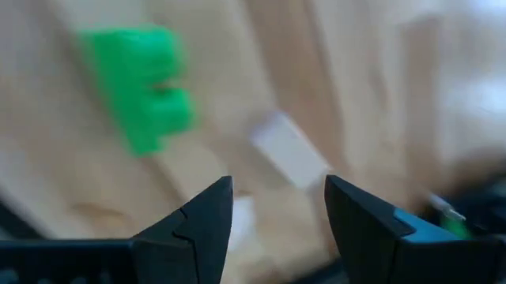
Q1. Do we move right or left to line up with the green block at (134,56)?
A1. left

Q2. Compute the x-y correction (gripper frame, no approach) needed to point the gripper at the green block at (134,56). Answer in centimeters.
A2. left: 7.4 cm; up: 5.1 cm

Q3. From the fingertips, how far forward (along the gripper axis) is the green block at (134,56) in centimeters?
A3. roughly 4.3 cm

